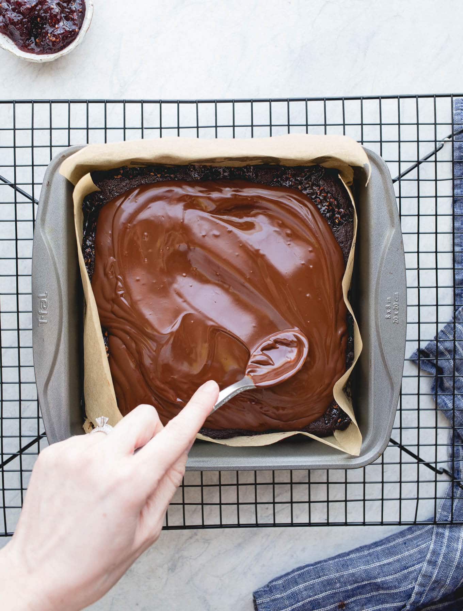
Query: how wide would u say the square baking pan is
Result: roughly 10.1 inches
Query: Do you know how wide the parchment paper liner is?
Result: roughly 7.7 inches
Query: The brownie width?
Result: roughly 7.7 inches
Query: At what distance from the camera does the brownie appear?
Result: roughly 20.7 inches
